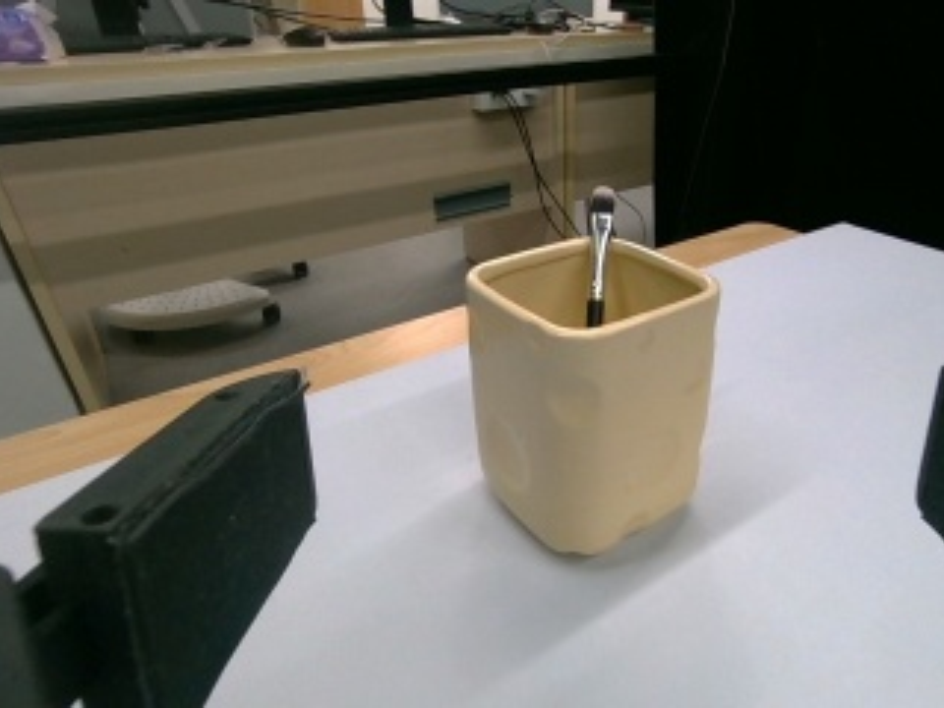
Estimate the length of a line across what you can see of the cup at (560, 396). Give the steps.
Actual span ≈ 9.4 cm
Opposite edges: (476, 396), (709, 396)
Apparent span = 709 − 476 = 233 px
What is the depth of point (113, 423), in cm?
39.5
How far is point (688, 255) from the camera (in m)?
0.624
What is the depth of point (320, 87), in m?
0.985
